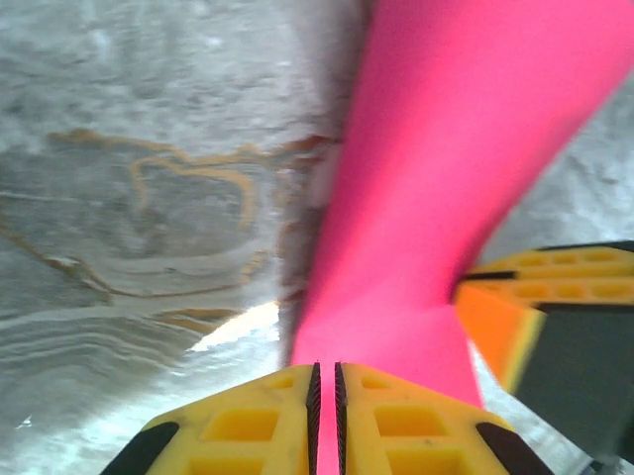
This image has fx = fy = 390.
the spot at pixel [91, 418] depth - 88 mm
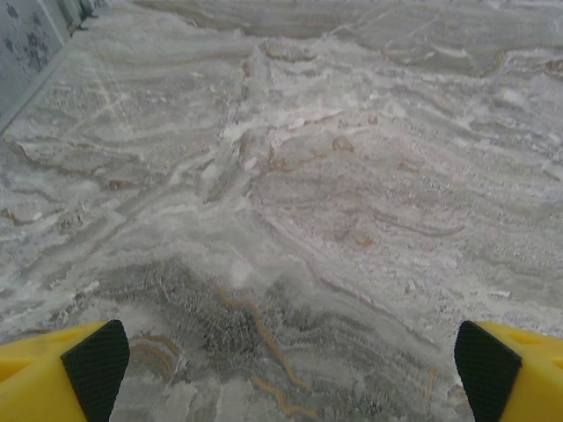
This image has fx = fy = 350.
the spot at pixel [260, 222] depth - 191 mm
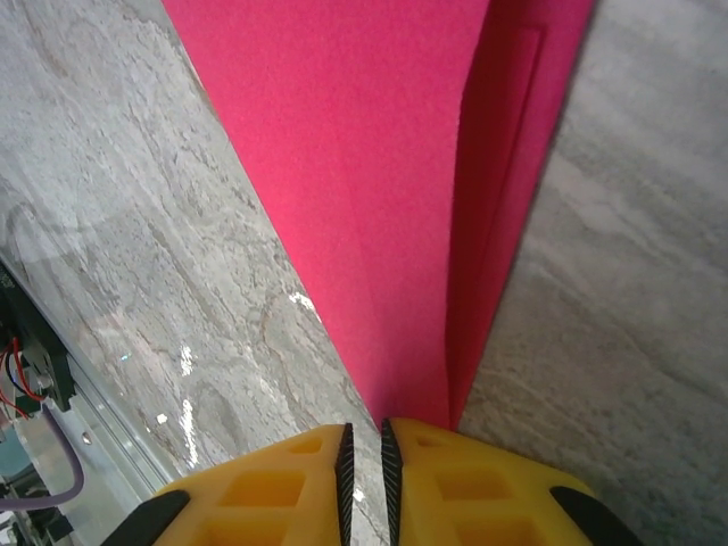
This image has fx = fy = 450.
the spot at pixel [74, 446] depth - 391 mm
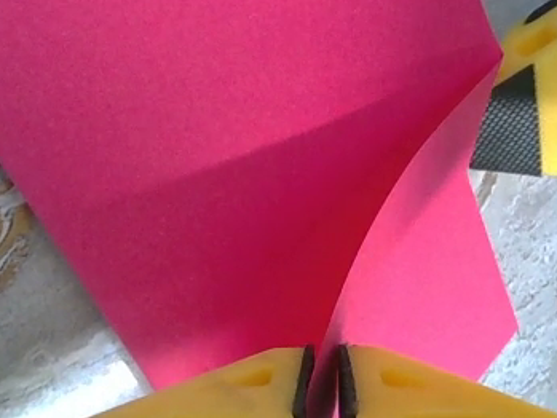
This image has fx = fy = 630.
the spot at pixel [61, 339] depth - 108 mm
